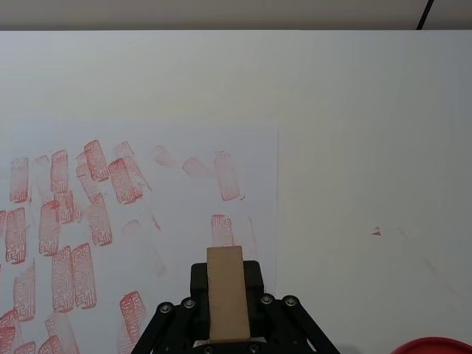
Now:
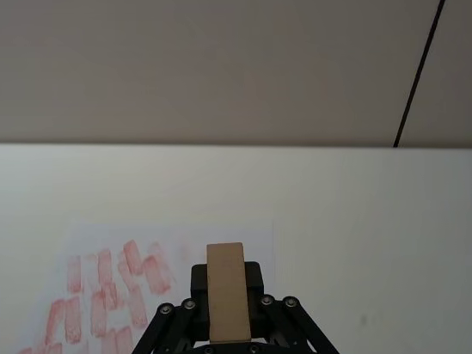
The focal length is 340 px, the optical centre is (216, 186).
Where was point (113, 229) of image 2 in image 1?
[72, 127]
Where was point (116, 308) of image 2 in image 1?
[72, 220]
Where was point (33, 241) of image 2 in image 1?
out of view
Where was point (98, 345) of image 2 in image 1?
[47, 266]
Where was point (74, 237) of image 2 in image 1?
[21, 137]
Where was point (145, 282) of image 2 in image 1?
[111, 189]
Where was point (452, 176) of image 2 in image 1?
out of view
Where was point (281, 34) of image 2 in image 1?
out of view
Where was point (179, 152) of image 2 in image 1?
[158, 36]
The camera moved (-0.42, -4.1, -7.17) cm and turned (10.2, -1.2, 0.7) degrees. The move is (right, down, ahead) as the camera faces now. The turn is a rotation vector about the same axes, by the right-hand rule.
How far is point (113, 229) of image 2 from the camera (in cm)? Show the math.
Match in image 1: (72, 127)
Lens distortion: small
Corrected for the turn = (72, 127) rotated by (-10.2, 1.2, -0.7) degrees = (82, 190)
Shift in y = 190 - 229 = -39 px
Pixels from centre = 190 - 186 = 4 px
Depth = (focal length * move down - pixels from centre * move ahead) / shift = (340 * (-4.1) - 4 * (-7.17)) / (-39) = (-1394 - (-28.68)) / (-39) = -1365.32 / (-39) = 35.0 cm
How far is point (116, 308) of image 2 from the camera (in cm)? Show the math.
Match in image 1: (72, 220)
Lens distortion: small
Corrected for the turn = (72, 220) rotated by (-10.2, 1.2, -0.7) degrees = (76, 284)
Shift in x = 76 - 116 = -40 px
Pixels from centre = 76 - 216 = -140 px
Depth = (focal length * move right - pixels from centre * move ahead) / shift = (340 * (-0.42) - (-140) * (-7.17)) / (-40) = (-142.8 - 1003.8) / (-40) = -1146.6 / (-40) = 28.7 cm
